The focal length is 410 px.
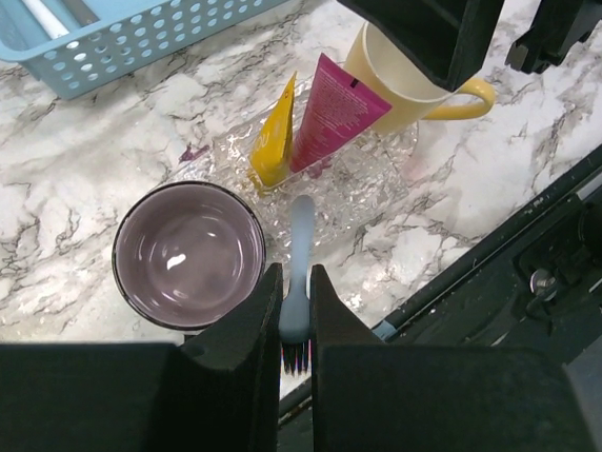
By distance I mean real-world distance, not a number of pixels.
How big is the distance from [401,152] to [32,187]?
12.15 inches

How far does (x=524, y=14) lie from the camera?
0.434 meters

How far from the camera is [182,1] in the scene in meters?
0.288

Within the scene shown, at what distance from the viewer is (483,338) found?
0.376 metres

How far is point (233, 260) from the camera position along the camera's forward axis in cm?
32.8

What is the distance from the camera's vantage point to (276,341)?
9.1 cm

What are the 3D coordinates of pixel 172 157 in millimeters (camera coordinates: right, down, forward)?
(-106, -56, 343)

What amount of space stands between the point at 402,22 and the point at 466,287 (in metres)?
0.283

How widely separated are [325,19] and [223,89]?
0.122 metres

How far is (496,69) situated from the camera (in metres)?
0.417

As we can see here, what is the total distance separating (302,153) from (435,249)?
6.43 inches

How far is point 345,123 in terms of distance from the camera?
24.5 centimetres

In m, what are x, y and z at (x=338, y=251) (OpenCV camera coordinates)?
(0.033, 0.022, 0.359)

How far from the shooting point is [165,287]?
31.6 centimetres

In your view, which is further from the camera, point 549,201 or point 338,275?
point 549,201

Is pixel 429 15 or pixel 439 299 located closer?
pixel 429 15

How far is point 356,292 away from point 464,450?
335 mm

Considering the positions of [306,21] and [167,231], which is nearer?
[167,231]

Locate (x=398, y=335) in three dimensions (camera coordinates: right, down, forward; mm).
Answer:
(87, 97, 364)

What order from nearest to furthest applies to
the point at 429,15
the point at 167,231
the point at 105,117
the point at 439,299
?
the point at 429,15 < the point at 167,231 < the point at 105,117 < the point at 439,299

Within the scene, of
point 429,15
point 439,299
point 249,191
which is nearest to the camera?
point 429,15

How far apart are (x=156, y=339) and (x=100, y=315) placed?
0.149 ft

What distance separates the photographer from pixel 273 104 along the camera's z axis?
36.0cm
